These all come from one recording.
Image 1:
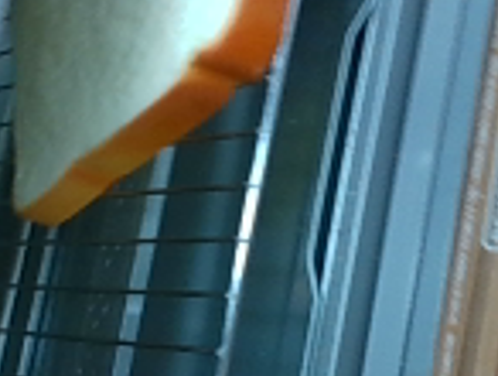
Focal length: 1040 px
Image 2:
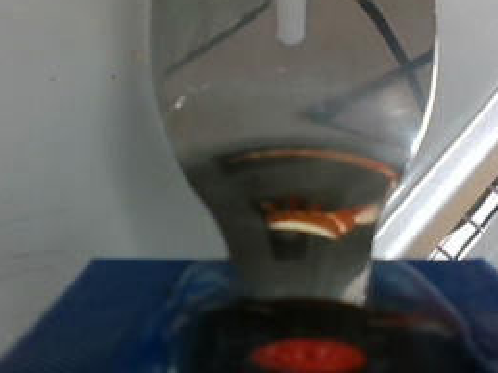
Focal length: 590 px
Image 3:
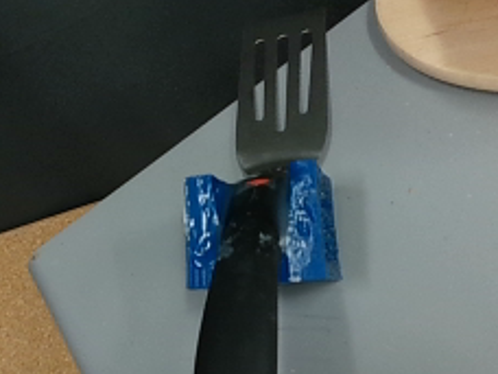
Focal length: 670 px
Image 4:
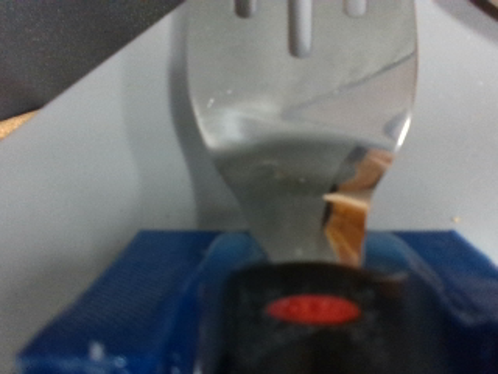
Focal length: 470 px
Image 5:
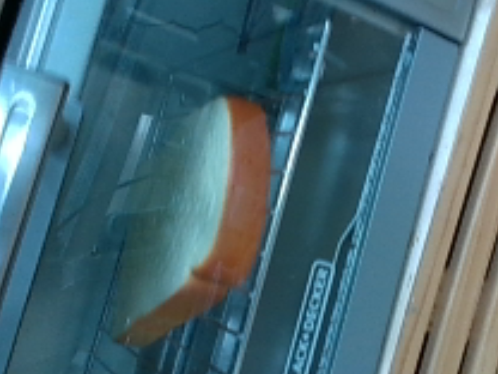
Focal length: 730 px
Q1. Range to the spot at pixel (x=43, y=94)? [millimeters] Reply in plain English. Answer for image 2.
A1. The photo places the spot at pixel (x=43, y=94) at a depth of 169 mm.

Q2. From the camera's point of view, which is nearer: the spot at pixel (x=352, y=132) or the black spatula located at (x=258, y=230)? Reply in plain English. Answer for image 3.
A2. Of the black spatula located at (x=258, y=230) and the spot at pixel (x=352, y=132), the one nearer the lens is the black spatula located at (x=258, y=230).

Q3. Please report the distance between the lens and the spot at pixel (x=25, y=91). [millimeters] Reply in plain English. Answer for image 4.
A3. The distance between the lens and the spot at pixel (x=25, y=91) is 352 mm.

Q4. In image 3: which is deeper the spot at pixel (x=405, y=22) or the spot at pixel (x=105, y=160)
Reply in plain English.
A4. Of the two, the spot at pixel (x=405, y=22) and the spot at pixel (x=105, y=160), the farther is the spot at pixel (x=105, y=160).

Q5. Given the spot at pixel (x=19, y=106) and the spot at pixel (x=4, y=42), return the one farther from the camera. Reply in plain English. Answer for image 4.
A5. Comparing how far the spot at pixel (x=19, y=106) and the spot at pixel (x=4, y=42) are from the camera, the farther is the spot at pixel (x=19, y=106).

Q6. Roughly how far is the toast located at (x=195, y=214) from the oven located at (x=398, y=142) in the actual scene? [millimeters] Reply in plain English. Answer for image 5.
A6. Straight-line distance, the toast located at (x=195, y=214) to the oven located at (x=398, y=142): 98 mm.

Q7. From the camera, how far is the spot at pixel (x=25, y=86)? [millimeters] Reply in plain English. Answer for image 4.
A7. The spot at pixel (x=25, y=86) has a depth from the camera of 348 mm.

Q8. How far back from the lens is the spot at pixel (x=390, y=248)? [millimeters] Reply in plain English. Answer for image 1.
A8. The range from the camera to the spot at pixel (x=390, y=248) is 366 mm.

